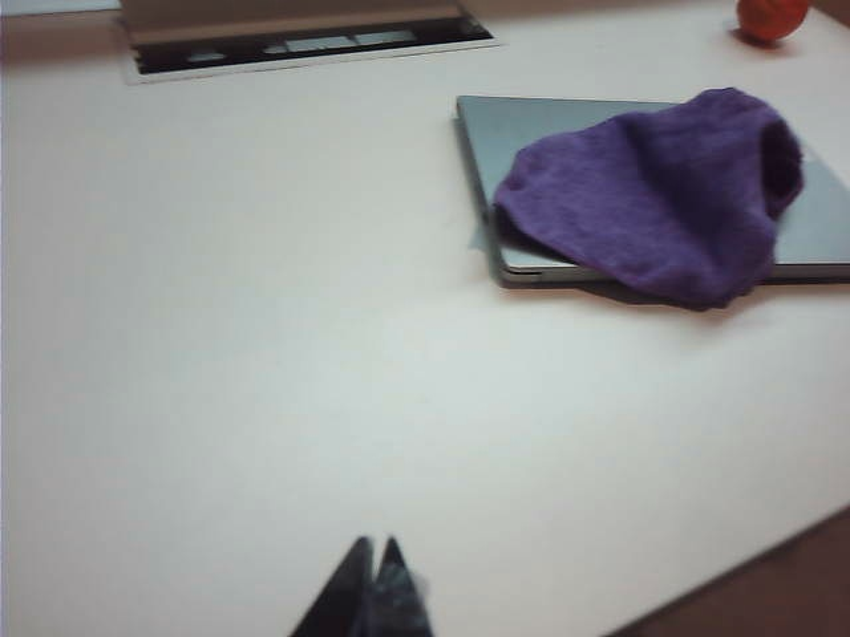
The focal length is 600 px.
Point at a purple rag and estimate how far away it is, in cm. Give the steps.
Location: (666, 199)
Edge pixels: (562, 133), (776, 230)
Size in the image = √((776 - 562)² + (230 - 133)²) = 235 px
True size ≈ 18.5 cm
Distance from the camera = focal length × true size / size in the image = 600 × 18.5 / 235 = 47.2 cm
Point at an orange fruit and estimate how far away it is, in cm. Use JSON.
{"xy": [768, 20], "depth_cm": 73.6}
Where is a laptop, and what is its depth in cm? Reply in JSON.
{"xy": [497, 125], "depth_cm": 53.6}
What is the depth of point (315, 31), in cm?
66.0
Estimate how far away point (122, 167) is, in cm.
47.4
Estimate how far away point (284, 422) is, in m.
0.34
